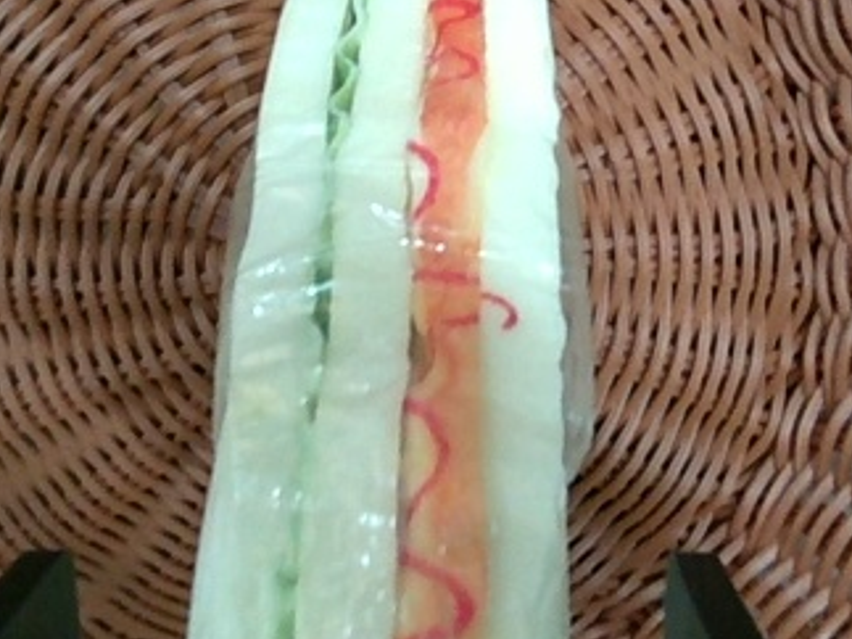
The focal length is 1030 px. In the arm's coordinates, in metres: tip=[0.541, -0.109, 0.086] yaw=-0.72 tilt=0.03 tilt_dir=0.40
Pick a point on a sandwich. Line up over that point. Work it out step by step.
Sandwich: pixel (399, 392)
Going straight down, the gripper lands at: (379, 571)
Error right in the picture ≈ 0.004 m
Error up in the picture ≈ 0.034 m
Picture right, in the arm's axes = (cos(yaw), sin(yaw)) = (cos(-0.72), sin(-0.72)) = (0.752, -0.659)
Picture up, in the arm's axes = (-sin(yaw), cos(yaw)) = (0.659, 0.752)
Move = error right · picture right + error up · picture up = 0.004 · (0.752, -0.659) + 0.034 · (0.659, 0.752) = (0.025, 0.023) m
New position = tip + move = (0.541, -0.109) + (0.025, 0.023) = (0.566, -0.086) m
Length of the move = √(0.025² + 0.023²) = 0.034 m
Lined up before moving (within 0.02 m)? 0.034 ≥ 0.02, so no
